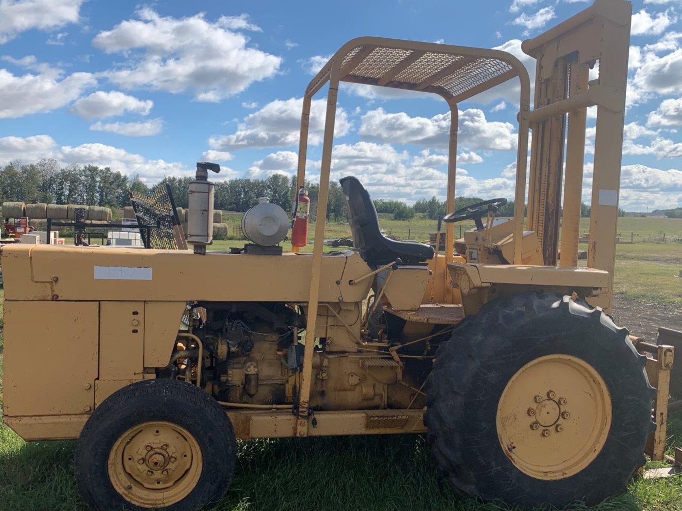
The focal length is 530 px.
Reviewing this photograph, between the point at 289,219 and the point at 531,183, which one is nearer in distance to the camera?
the point at 289,219

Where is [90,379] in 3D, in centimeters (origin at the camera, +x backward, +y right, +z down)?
(-363, -171, 85)

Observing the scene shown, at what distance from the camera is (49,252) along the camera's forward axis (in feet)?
11.6

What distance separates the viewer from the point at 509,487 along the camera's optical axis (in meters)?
3.57

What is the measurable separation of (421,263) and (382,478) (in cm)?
167

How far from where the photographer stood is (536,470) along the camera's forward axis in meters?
3.69

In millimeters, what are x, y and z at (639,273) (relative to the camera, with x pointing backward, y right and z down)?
(-19969, 11216, 674)

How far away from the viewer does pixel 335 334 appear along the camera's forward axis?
4109 millimetres

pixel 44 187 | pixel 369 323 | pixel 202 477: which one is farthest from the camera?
pixel 44 187

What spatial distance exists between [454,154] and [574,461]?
2806 mm

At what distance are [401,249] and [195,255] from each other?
154cm

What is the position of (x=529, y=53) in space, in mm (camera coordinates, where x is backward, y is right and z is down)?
(-5059, 1790, -1922)

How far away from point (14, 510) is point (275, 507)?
1.69 metres

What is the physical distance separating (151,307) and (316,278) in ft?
3.88

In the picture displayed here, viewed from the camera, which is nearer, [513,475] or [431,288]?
[513,475]

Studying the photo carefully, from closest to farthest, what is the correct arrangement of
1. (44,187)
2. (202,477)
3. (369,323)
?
(202,477) < (369,323) < (44,187)

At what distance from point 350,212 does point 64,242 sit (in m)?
17.3

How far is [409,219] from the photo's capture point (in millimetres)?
47438

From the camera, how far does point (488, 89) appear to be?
4.57 meters

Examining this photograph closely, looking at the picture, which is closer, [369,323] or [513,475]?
[513,475]

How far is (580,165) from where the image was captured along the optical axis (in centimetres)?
479

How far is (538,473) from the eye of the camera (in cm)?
369

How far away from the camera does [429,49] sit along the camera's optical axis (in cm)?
378
